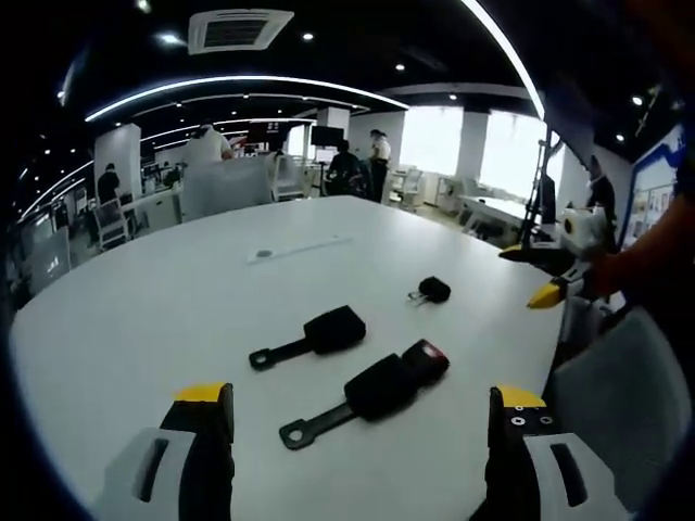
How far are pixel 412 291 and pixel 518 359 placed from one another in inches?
9.16

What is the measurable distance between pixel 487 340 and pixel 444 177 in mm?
4640

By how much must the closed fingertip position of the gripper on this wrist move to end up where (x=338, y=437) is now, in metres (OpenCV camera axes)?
(-0.023, 0.100, 0.071)

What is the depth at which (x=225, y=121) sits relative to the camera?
4.503 m

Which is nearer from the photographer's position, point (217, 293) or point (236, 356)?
point (236, 356)

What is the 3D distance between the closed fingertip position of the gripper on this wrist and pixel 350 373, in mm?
157

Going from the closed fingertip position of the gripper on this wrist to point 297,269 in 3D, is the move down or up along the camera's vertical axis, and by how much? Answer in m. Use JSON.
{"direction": "up", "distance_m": 0.074}

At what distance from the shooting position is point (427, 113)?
13.275ft

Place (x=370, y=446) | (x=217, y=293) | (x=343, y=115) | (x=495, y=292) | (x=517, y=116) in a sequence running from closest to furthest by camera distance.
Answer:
(x=370, y=446) → (x=217, y=293) → (x=495, y=292) → (x=517, y=116) → (x=343, y=115)

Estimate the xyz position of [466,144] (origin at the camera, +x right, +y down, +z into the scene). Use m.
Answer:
(2.176, -2.662, 3.701)

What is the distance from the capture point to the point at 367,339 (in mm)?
314

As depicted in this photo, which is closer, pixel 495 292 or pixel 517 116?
pixel 495 292

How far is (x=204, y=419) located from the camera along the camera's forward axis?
0.200 ft

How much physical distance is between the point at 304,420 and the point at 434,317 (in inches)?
10.09

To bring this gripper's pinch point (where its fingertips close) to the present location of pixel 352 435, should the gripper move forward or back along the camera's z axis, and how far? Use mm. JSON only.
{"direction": "forward", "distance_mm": 75}

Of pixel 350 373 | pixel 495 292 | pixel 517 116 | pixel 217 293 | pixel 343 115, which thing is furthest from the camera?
pixel 343 115

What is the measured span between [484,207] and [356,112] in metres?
5.563

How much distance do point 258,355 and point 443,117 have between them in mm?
5383

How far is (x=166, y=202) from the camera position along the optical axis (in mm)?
1015

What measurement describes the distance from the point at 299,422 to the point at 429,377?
154 mm

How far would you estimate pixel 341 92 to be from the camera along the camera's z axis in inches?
167.95

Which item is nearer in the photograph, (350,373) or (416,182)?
(350,373)

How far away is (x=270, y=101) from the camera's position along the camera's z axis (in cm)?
438.1

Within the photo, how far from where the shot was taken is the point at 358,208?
965mm

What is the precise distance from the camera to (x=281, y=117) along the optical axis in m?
5.403

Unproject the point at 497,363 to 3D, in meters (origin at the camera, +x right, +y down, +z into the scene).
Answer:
(0.203, 0.124, 0.273)

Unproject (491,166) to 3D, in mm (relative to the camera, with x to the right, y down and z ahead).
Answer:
(2533, -2106, 3478)
